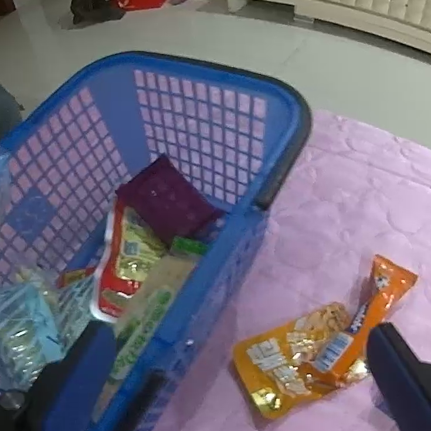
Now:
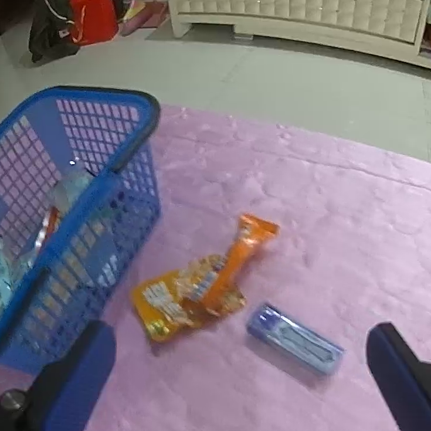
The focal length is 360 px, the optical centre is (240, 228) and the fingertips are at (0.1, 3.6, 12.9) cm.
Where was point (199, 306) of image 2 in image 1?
[324, 377]
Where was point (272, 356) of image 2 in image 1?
out of view
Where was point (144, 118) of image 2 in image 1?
[283, 117]
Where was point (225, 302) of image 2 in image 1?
[352, 370]
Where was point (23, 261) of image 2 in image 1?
[75, 292]
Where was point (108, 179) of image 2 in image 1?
[252, 215]
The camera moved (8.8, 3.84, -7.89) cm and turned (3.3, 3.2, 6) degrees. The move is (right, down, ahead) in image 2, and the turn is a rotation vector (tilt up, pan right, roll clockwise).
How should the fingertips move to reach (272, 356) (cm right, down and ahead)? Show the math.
Match in image 1: out of view, so can't triangulate
Depth by eye ≈ 28.2 cm
Right of the camera ≈ 2.6 cm
Down from the camera ≈ 10.5 cm
From the fingertips = (right, down, depth) - fingertips = (2.6, 10.5, 28.2) - (0.1, 3.6, 12.9) = (2.5, 6.9, 15.3) cm
Between the fingers? no
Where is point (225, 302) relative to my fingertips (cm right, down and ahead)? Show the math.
Match in image 1: (352, 370)
Lens distortion: too large to triangulate
Depth by eye ≈ 30.5 cm
Right of the camera = (x - centre x) × depth / focal length = (225 - 240) × 30.5 / 360 = -1.3 cm
Down from the camera = (y - centre y) × depth / focal length = (302 - 228) × 30.5 / 360 = 6.3 cm
From the fingertips = (right, down, depth) - fingertips = (-1.3, 6.3, 30.5) - (0.1, 3.6, 12.9) = (-1.4, 2.7, 17.6) cm
Between the fingers? no
